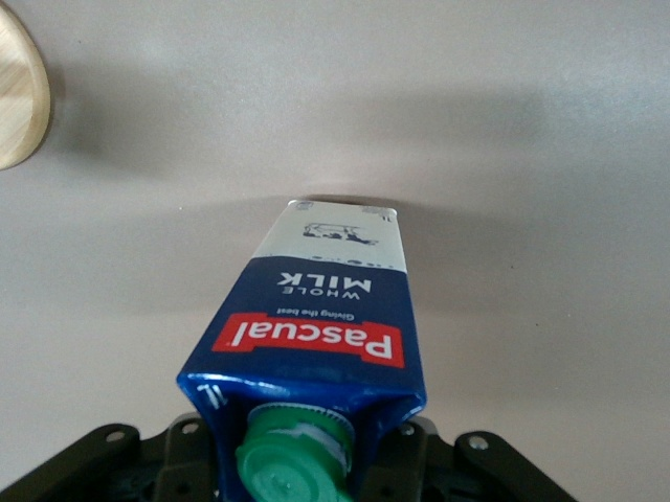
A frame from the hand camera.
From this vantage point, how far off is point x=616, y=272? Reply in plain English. The distance between the lens and point x=616, y=272 is 0.321 metres.
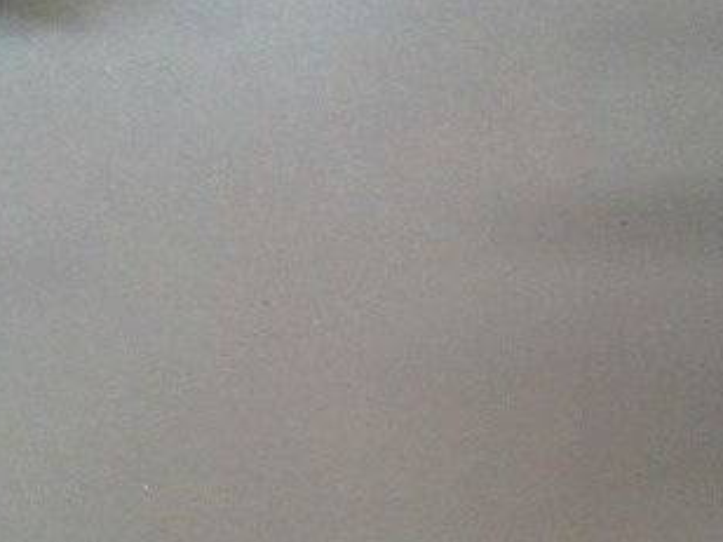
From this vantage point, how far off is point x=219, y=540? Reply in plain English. The distance between the lens and point x=219, y=540 is 0.612 metres.
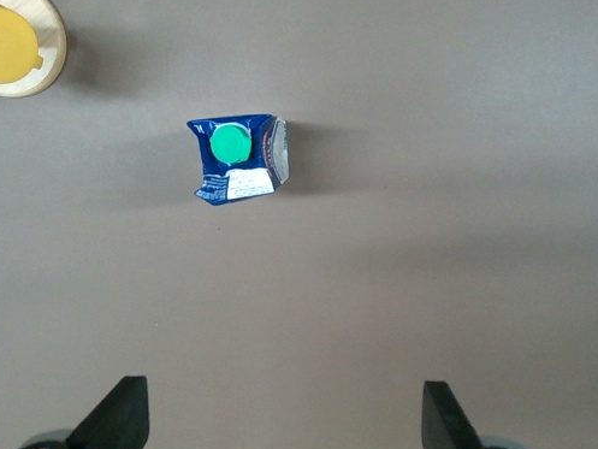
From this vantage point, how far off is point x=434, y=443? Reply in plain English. The distance between the lens and point x=434, y=443 is 0.138 metres.
